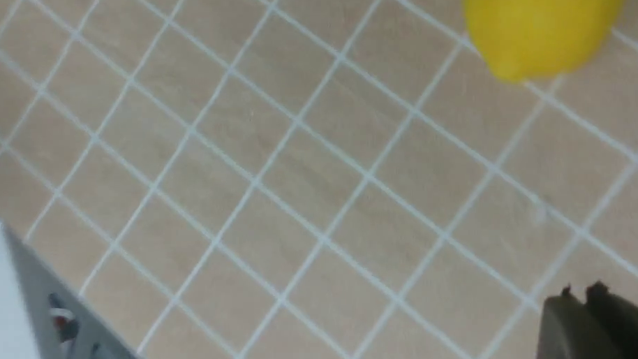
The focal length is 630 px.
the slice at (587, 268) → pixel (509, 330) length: not in the image
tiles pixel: (293, 173)
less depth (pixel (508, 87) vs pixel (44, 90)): pixel (508, 87)
